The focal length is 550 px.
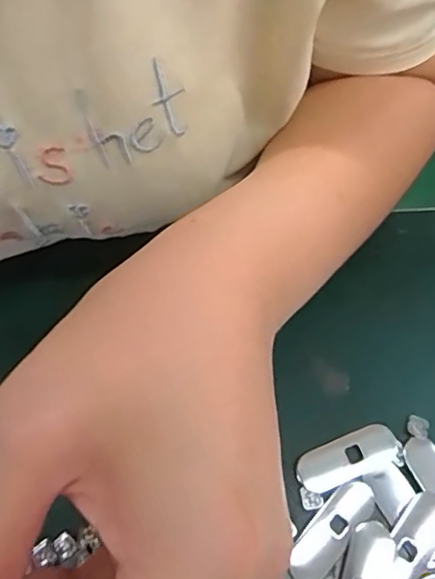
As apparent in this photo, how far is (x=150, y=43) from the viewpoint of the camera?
0.593 ft

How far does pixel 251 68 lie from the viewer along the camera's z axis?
212mm

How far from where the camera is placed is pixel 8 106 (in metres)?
0.19

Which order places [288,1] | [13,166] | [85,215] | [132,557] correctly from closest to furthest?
[132,557]
[288,1]
[13,166]
[85,215]

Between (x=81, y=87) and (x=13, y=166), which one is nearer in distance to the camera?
(x=81, y=87)

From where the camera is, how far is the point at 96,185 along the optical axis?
0.706ft

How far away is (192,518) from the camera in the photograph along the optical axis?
0.10 meters

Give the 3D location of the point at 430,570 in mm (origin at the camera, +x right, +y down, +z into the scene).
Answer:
(94, 124, 246)

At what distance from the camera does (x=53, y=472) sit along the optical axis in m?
0.12

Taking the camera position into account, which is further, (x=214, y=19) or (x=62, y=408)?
(x=214, y=19)

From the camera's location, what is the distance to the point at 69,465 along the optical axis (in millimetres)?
120

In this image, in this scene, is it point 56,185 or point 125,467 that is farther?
point 56,185

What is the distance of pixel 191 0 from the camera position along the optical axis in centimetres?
17.9

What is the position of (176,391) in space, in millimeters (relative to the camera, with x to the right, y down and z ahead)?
(-9, 22, 120)

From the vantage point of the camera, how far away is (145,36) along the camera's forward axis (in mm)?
179

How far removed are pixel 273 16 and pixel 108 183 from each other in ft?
0.28

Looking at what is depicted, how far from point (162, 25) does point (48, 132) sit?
0.06m

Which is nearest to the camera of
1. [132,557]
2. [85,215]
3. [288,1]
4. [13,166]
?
[132,557]

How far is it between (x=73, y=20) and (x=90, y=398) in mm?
119

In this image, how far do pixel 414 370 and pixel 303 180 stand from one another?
0.472 feet

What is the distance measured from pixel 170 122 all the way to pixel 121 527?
14.2 cm

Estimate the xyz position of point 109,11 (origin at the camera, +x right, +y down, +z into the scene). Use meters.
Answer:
(-0.033, -0.086, 0.169)
